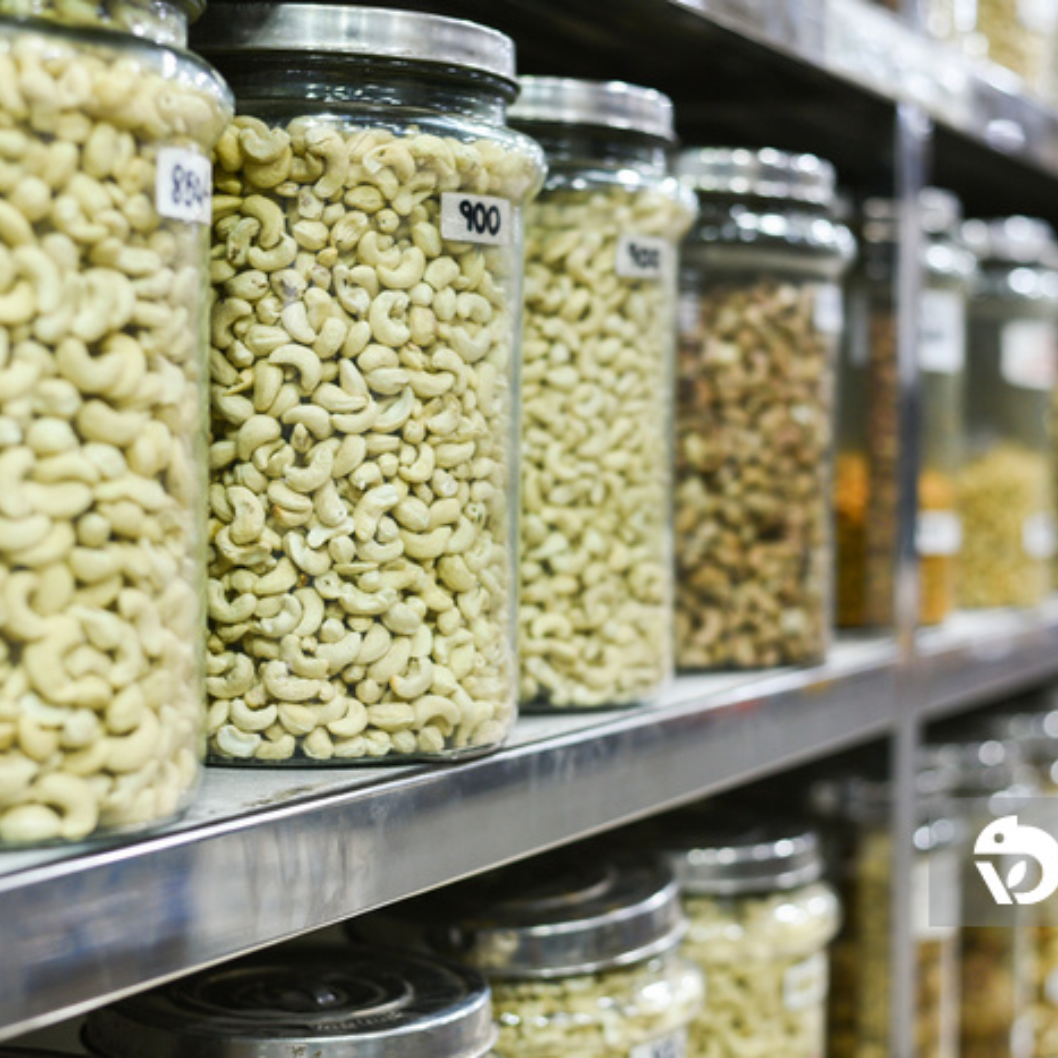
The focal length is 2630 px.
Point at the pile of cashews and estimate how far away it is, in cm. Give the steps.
Location: (356, 442)
Edges: (356, 755), (361, 125)
Span in pixels = sqrt((361 - 356)^2 + (755 - 125)^2) = 630 px
Physical span ≈ 25.7 cm
Depth = focal length * physical span / span in pixels = 2630 * 25.7 / 630 = 107.3 cm
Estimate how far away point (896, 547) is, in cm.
167.7
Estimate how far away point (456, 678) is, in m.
1.098
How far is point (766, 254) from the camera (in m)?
1.448
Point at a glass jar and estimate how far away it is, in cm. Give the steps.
Location: (596, 395)
Edges: (592, 703), (601, 82)
Span in pixels = sqrt((601 - 592)^2 + (703 - 82)^2) = 621 px
Physical span ≈ 29.8 cm
Depth = focal length * physical span / span in pixels = 2630 * 29.8 / 621 = 126.2 cm
